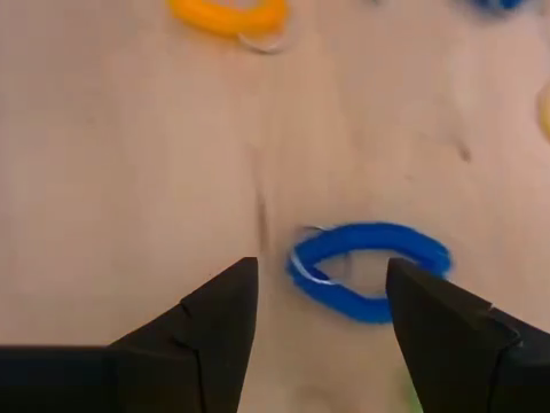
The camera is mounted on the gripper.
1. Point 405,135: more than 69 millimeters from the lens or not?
Yes.
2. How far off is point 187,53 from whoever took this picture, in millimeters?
160 millimeters.
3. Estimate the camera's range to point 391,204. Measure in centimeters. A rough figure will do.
15 centimeters.
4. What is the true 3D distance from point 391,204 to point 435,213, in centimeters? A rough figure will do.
2 centimeters.
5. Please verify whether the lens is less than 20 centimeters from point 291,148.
Yes.
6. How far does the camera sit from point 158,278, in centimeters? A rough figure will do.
15 centimeters.
